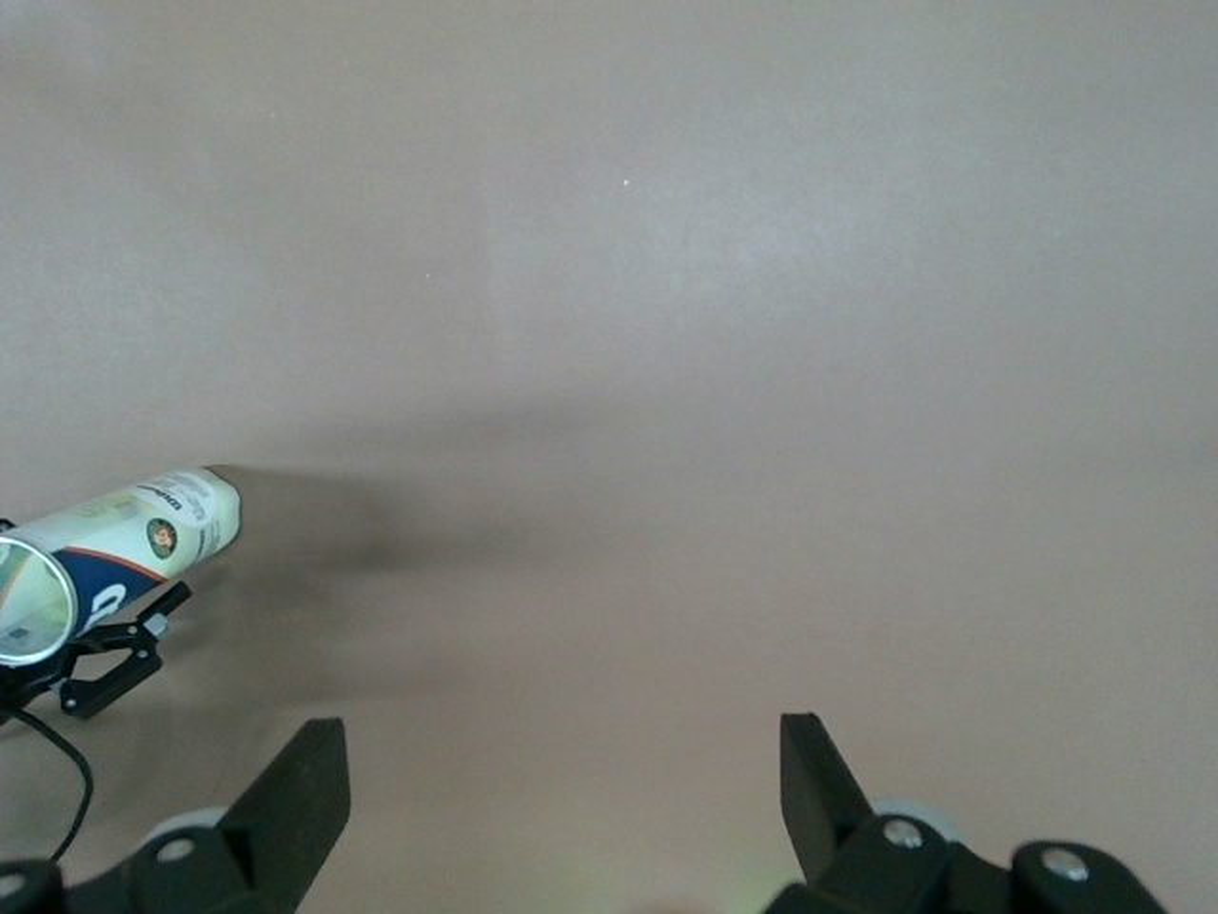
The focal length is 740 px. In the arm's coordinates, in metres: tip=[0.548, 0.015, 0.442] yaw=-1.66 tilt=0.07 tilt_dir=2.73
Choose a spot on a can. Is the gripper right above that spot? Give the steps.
Can: at (132, 534)
Spot straight below the gripper: (607, 432)
Gap right in the picture ~ -0.303 m
Gap up in the picture ~ -0.041 m
Picture right, in the arm's axes = (cos(yaw), sin(yaw)) = (cos(-1.66), sin(-1.66)) = (-0.089, -0.996)
Picture up, in the arm's axes = (-sin(yaw), cos(yaw)) = (0.996, -0.089)
Move = gap right * picture right + gap up * picture up = -0.303 * (-0.089, -0.996) + (-0.041) * (0.996, -0.089) = (-0.014, 0.305) m
New position = tip + move = (0.548, 0.015) + (-0.014, 0.305) = (0.534, 0.320) m
Distance to move = sqrt((-0.014)**2 + 0.305**2) = 0.305 m
Lined up (within 0.02 m)? 0.305 >= 0.02, so no
